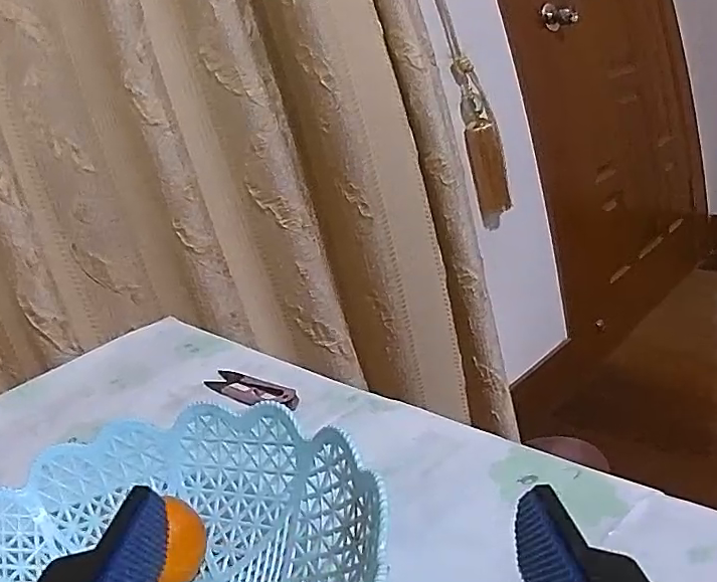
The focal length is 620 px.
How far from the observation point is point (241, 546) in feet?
0.778

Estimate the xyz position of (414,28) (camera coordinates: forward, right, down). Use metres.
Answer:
(0.890, 0.088, -0.404)

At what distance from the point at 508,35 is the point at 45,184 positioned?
1.038 meters

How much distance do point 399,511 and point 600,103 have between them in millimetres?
1579

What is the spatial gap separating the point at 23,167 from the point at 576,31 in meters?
1.366

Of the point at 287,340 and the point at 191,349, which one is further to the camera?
the point at 287,340

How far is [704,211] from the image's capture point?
2056mm

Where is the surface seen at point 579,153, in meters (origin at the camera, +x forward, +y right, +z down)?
(1.499, 0.568, -0.360)

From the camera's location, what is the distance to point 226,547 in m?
0.239

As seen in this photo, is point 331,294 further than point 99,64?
Yes

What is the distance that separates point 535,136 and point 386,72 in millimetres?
608

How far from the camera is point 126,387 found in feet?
1.500

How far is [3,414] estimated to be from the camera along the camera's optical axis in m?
0.463

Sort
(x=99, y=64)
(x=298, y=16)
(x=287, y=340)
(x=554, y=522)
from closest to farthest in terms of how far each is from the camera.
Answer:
1. (x=554, y=522)
2. (x=99, y=64)
3. (x=298, y=16)
4. (x=287, y=340)

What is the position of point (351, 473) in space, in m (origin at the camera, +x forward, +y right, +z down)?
(0.204, -0.002, 0.062)

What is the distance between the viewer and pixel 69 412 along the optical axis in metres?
0.441

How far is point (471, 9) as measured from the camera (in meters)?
1.216

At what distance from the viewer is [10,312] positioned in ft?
2.211

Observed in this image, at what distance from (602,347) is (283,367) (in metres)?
1.442

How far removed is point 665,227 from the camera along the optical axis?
1.854 m

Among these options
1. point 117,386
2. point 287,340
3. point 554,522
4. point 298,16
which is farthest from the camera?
point 287,340

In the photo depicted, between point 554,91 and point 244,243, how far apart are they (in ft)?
3.101
